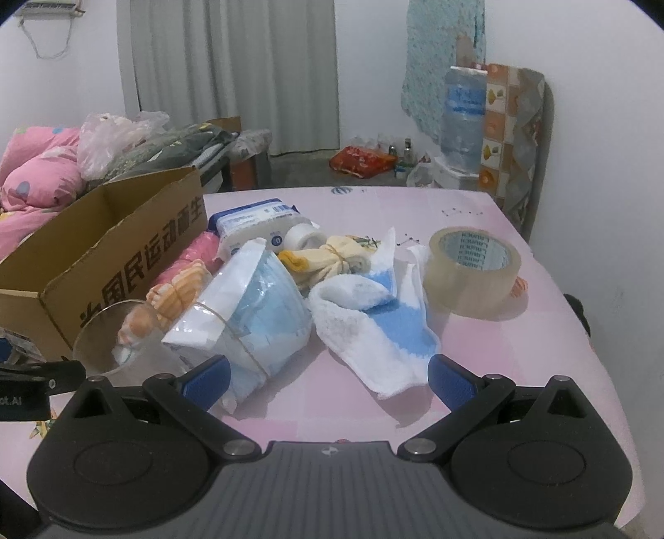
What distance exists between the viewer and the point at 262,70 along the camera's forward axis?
2243 mm

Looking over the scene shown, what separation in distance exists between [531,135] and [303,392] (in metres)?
0.974

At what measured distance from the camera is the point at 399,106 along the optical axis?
2252mm

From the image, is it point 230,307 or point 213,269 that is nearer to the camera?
point 230,307

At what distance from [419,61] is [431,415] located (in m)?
2.277

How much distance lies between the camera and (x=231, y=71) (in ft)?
7.299

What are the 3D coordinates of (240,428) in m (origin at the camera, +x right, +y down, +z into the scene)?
(-0.065, 0.104, 0.202)

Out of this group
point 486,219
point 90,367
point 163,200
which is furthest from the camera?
point 486,219

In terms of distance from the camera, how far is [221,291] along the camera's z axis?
21.9cm

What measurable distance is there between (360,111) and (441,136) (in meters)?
1.559

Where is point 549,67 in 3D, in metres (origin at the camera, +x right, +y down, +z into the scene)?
(0.686, -0.680, 0.602)

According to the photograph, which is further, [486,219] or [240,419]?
[486,219]

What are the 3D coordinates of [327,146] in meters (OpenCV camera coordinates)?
(-0.029, -1.280, 2.696)

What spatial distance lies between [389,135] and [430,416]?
8.327 ft

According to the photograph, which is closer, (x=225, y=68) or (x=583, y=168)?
(x=583, y=168)

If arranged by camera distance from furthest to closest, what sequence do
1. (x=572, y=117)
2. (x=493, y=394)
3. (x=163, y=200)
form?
(x=572, y=117) → (x=163, y=200) → (x=493, y=394)

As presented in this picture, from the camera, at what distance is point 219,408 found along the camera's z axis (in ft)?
0.705

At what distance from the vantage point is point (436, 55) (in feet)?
4.626

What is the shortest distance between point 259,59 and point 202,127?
5.832 ft

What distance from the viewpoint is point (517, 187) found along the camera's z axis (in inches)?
32.45

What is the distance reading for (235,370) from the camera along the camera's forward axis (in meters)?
0.204

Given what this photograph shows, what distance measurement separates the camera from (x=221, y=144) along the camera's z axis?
3.340ft

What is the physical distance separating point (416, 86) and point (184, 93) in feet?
6.893
